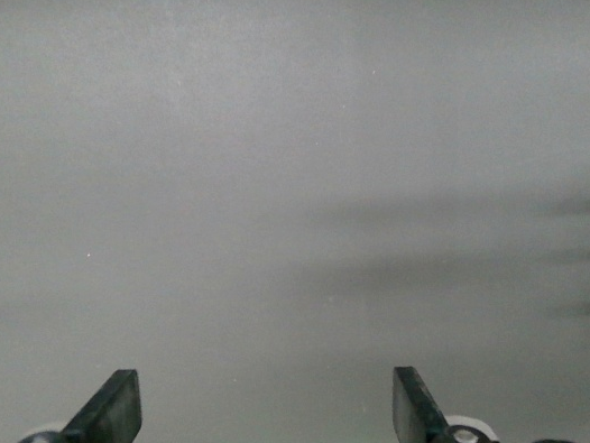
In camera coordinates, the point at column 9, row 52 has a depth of 19.9 inches.
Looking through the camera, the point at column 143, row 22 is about 19.6 inches away.
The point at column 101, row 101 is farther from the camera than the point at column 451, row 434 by 16.3 inches.
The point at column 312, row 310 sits 23.1 inches from the camera.
